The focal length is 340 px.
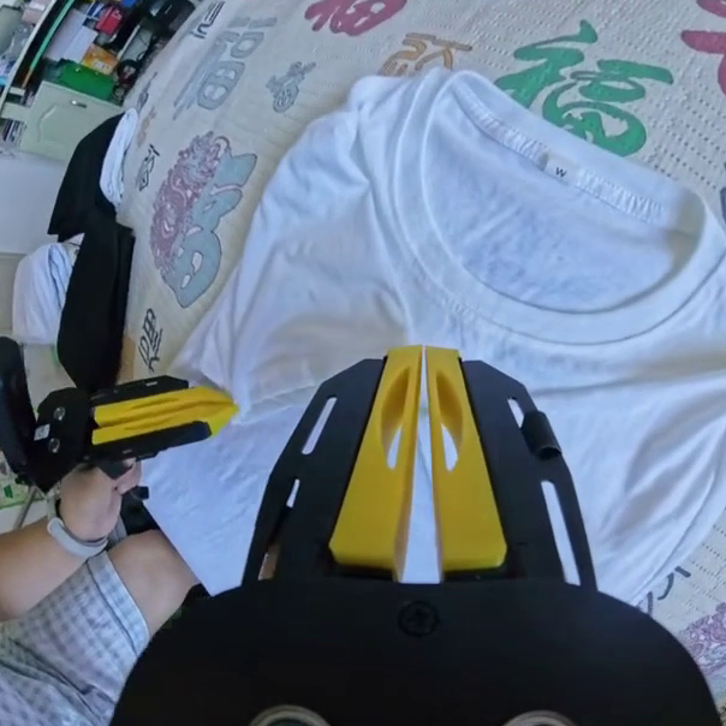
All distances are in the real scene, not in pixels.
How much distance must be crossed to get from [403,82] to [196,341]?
0.301 meters

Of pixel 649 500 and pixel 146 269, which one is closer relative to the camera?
pixel 649 500

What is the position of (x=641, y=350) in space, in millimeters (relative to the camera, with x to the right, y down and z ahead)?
(151, -7, 143)

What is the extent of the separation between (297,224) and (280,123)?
4.44 inches

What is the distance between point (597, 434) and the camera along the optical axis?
0.521 ft

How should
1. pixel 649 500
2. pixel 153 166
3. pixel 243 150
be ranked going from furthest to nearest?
pixel 153 166 > pixel 243 150 > pixel 649 500

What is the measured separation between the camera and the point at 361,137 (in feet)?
0.725

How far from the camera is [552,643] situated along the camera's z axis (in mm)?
36

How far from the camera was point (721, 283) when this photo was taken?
4.48 inches

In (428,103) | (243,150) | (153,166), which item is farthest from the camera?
(153,166)

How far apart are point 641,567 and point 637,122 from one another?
285mm

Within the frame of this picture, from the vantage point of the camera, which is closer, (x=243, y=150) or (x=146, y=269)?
(x=243, y=150)

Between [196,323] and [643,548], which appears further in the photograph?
[196,323]

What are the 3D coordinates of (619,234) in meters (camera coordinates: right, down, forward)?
(0.140, -0.072, 0.143)

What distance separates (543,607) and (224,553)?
424 mm

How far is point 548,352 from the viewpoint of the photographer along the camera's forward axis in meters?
0.169

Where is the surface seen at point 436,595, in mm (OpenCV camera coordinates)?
(11, 38, 47)

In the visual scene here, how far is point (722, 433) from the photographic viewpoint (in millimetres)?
119

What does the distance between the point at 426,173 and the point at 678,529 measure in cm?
28.5

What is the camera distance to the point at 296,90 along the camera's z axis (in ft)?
0.834

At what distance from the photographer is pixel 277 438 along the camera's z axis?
11.10 inches

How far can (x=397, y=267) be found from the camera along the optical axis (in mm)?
212

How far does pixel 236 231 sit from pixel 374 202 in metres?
0.147
